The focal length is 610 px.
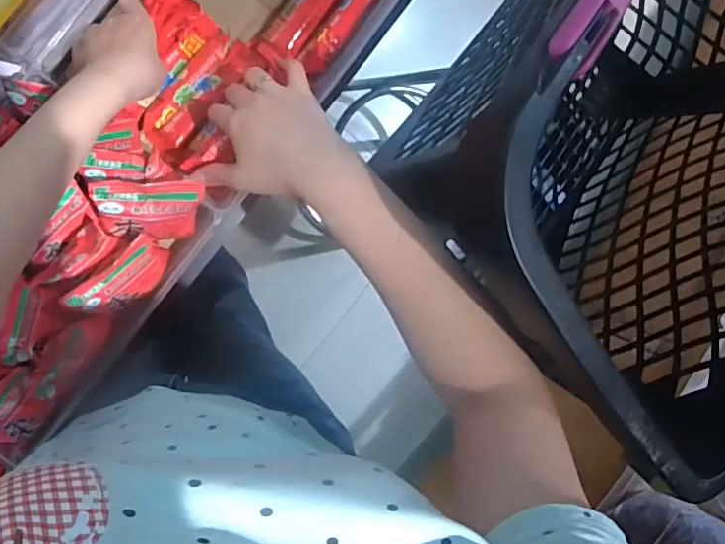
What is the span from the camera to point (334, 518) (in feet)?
0.817

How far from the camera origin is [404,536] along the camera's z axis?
0.830 feet

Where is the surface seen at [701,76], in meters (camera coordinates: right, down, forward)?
(0.516, -0.258, 0.761)

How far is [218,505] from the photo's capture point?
0.240 metres

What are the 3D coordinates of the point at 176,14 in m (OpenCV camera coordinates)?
(-0.155, -0.225, 0.480)

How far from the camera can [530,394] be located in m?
0.379

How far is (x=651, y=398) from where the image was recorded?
54.6 cm

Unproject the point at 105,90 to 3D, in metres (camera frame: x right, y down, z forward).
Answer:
(-0.169, -0.122, 0.367)

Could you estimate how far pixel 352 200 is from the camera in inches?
15.97

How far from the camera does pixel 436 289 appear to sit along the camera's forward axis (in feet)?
1.311

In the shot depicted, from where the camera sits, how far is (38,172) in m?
0.313

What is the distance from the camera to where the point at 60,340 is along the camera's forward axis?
0.444 meters
